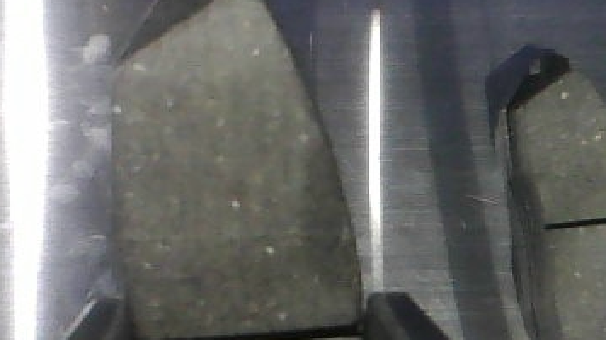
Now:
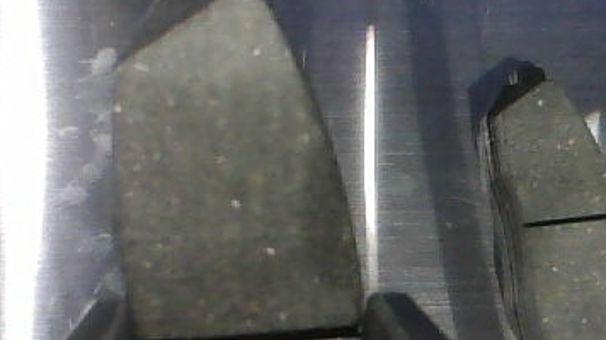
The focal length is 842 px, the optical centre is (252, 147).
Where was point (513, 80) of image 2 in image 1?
[535, 70]
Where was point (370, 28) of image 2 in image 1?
[375, 13]
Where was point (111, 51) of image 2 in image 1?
[103, 39]
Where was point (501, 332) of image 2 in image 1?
[517, 338]
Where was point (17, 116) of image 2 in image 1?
[3, 108]
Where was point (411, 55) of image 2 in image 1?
[423, 42]
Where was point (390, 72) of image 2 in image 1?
[402, 60]
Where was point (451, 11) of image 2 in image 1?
out of view
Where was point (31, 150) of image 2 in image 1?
[18, 144]
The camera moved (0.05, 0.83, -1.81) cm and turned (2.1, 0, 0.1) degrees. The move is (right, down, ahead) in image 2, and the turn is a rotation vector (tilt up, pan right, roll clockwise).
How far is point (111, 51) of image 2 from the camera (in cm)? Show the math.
In image 1: (103, 39)
Lens distortion: small
Without the rotation = (103, 39) rotated by (-2.1, 0, -0.1) degrees = (103, 70)
Disparity in y = 70 - 51 = 19 px
Pixels from centre = 70 - 147 = -77 px
Depth = (focal length * move down - pixels from centre * move ahead) / disparity = (842 * 0.83 - (-77) * (-1.81)) / 19 = (698.86 - 139.37) / 19 = 559.49 / 19 = 29.4 cm
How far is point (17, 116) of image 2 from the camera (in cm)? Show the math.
In image 1: (3, 108)
Lens distortion: small
Without the rotation = (3, 108) rotated by (-2.1, 0, -0.1) degrees = (3, 139)
Disparity in y = 139 - 116 = 23 px
Pixels from centre = 139 - 147 = -8 px
Depth = (focal length * move down - pixels from centre * move ahead) / disparity = (842 * 0.83 - (-8) * (-1.81)) / 23 = (698.86 - 14.48) / 23 = 684.38 / 23 = 29.8 cm
